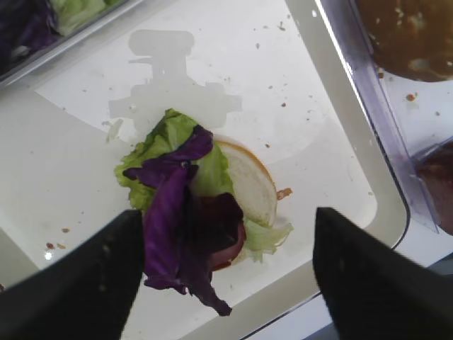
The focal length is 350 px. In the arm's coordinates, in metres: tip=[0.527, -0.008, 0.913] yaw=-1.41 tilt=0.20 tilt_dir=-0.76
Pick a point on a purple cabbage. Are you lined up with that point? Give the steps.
Purple cabbage: pixel (189, 229)
Where the gripper would land: (203, 166)
Error right in the image ≈ -0.011 m
Error up in the image ≈ -0.029 m
Image right, in the arm's axes = (cos(yaw), sin(yaw)) = (cos(-1.41), sin(-1.41)) = (0.160, -0.987)
Image up, in the arm's axes = (-sin(yaw), cos(yaw)) = (0.987, 0.160)
Move = error right × image right + error up × image up = -0.011 × (0.160, -0.987) + (-0.029) × (0.987, 0.160) = (-0.030, 0.006) m
New position = tip + move = (0.527, -0.008) + (-0.030, 0.006) = (0.497, -0.002) m
Length of the move = √((-0.030)² + 0.006²) = 0.031 m
Lined up (within 0.02 m)? 0.031 ≥ 0.02, so no
